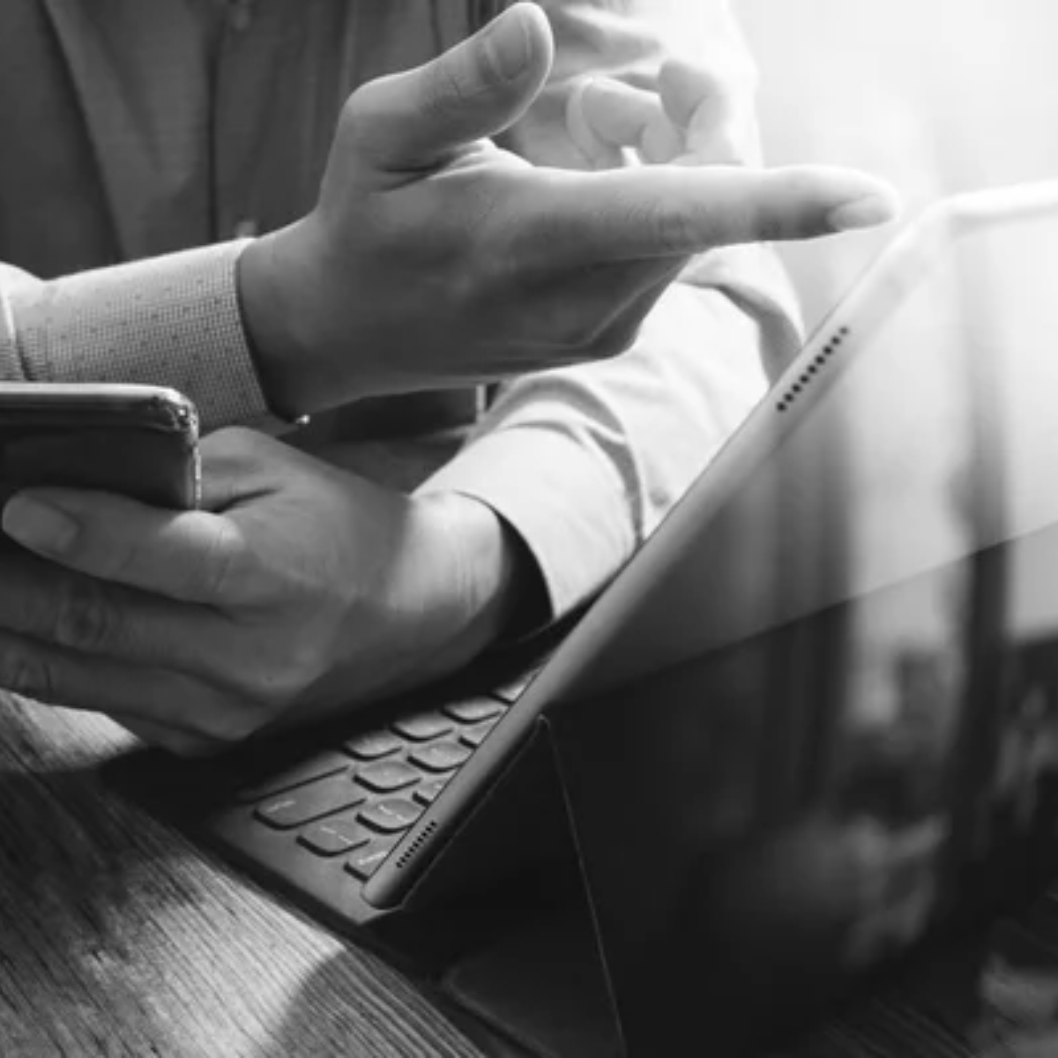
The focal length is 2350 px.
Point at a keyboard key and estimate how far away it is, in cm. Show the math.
Pixel: (294, 776)
Opposite edges: (239, 797), (345, 760)
Span in the image = sqrt((345 - 239)^2 + (797 - 760)^2) = 112 px
Physical span ≈ 2.3 cm
Depth = focal length * physical span / span in the image = 2350 * 2.3 / 112 = 48.3 cm
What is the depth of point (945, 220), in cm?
35.5
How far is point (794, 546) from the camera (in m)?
0.369
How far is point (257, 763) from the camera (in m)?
0.486
